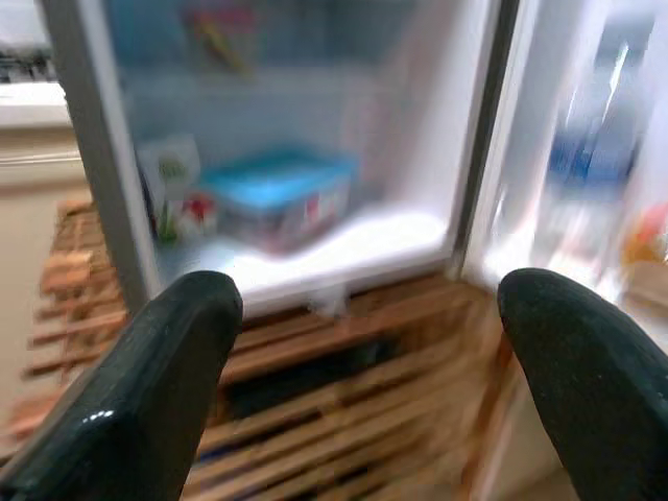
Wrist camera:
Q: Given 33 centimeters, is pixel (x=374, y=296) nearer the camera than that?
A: Nope
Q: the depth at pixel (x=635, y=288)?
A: I'd estimate 34.3 centimeters.
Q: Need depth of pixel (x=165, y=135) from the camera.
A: 48.2 centimeters or so.
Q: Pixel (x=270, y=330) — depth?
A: About 44.9 centimeters.
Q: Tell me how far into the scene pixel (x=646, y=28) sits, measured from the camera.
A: 32.5 centimeters or so.
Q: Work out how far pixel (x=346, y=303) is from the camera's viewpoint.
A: About 48.5 centimeters from the camera.
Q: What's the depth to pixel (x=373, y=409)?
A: Estimated at 60.1 centimeters.
